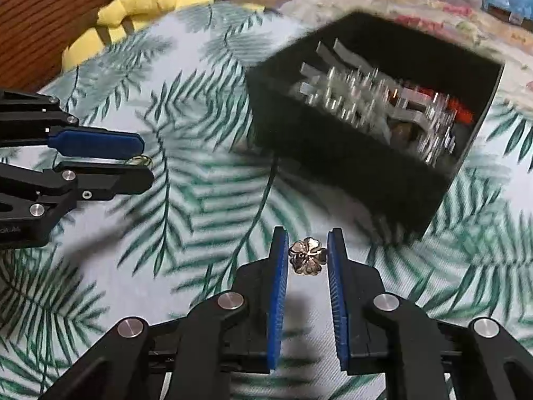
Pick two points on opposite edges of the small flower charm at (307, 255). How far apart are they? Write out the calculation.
Actual size ≈ 1.5 cm
Opposite edges: (306, 275), (309, 237)
Size in pixels = sqrt((309 - 306)^2 + (275 - 237)^2) = 38 px
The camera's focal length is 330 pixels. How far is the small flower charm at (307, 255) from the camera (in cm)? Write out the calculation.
Distance = focal length * actual size / size in pixels = 330 * 1.5 / 38 = 13.0 cm
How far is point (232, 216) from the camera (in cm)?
18.4
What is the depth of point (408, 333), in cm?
6.7
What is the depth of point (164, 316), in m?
0.142
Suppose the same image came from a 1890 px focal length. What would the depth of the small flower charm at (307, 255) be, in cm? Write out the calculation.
Distance = focal length * actual size / size in pixels = 1890 * 1.5 / 38 = 74.6 cm
